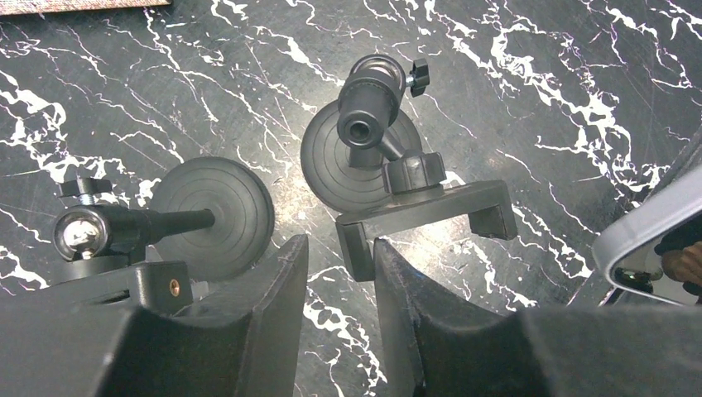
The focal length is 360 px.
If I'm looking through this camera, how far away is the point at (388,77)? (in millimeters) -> 154 millimeters
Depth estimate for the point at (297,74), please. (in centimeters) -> 34.1 centimeters
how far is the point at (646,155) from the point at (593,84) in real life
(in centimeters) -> 8.9 centimeters
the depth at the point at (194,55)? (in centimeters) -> 33.8 centimeters
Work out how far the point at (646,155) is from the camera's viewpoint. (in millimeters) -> 353 millimeters
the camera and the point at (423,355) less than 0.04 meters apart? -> No
